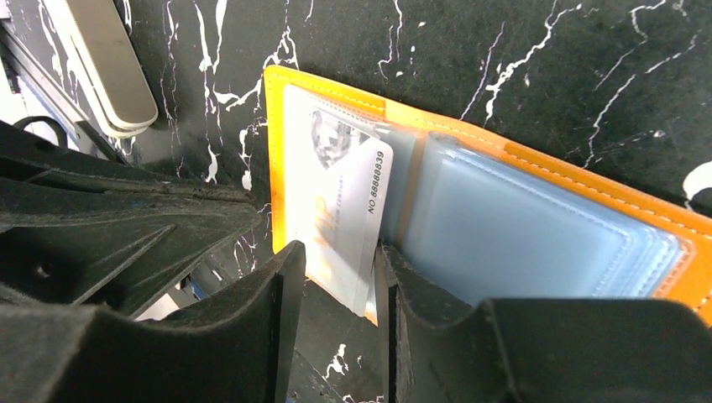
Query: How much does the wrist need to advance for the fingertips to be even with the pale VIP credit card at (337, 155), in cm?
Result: 2.1
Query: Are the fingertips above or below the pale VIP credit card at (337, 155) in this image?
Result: below
